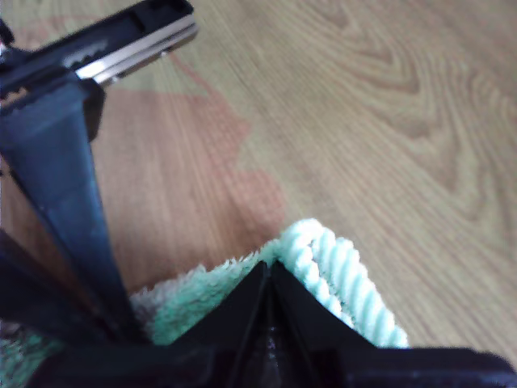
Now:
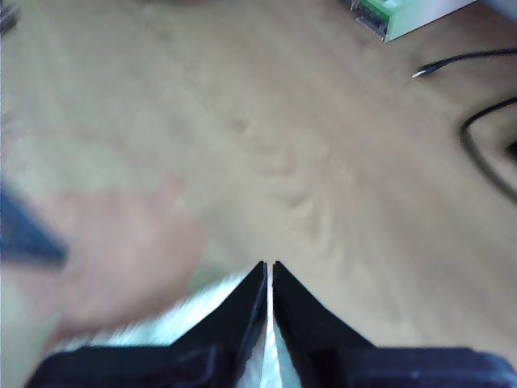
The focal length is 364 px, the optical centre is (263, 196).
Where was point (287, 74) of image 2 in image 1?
out of view
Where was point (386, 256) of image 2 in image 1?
out of view
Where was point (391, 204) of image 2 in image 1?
out of view
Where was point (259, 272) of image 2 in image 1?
on the gripper
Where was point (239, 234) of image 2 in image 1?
[318, 169]
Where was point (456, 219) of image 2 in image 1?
out of view
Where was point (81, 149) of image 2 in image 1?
hidden
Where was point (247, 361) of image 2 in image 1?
on the gripper
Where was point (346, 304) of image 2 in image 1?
[500, 304]
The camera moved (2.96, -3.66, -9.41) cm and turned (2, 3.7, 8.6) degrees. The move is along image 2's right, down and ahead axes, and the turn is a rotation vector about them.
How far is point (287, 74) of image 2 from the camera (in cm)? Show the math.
In image 1: out of view, so can't triangulate
Estimated depth: about 35.1 cm
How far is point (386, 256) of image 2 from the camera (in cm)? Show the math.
In image 1: out of view, so can't triangulate
Estimated depth: about 24.7 cm
